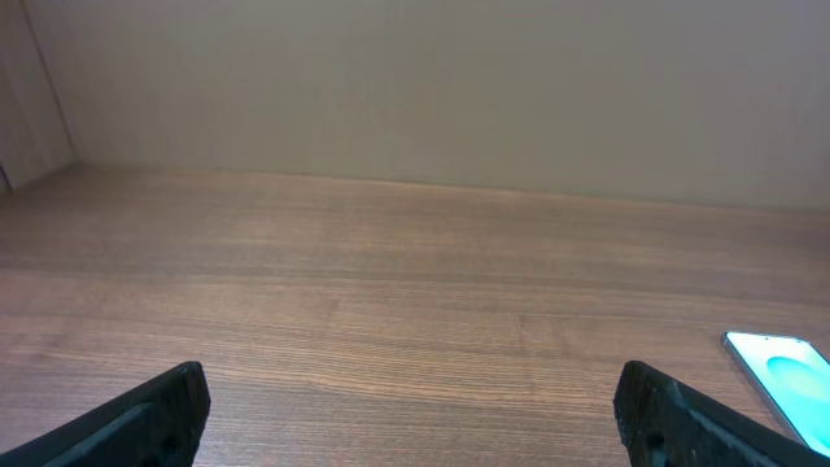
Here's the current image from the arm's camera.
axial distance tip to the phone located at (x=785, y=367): 7 in.
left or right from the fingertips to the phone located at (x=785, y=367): Right.
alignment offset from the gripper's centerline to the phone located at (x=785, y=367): Right by 12 in and down by 7 in.
